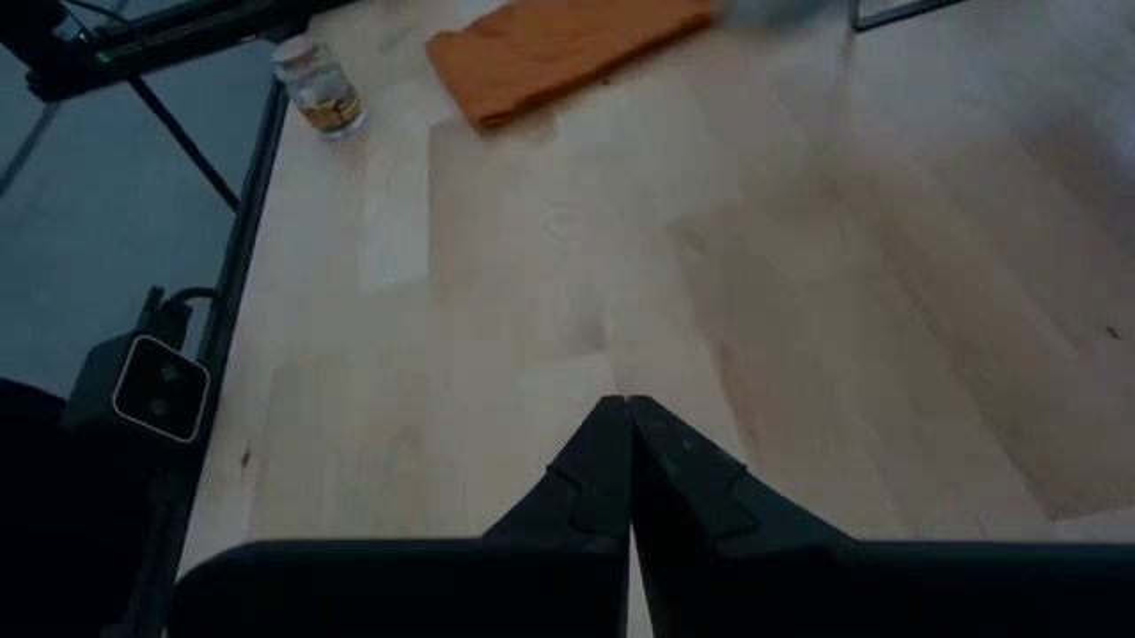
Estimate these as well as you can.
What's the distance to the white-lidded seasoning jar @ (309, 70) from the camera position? 37.6 cm
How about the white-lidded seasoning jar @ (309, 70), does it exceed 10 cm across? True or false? false
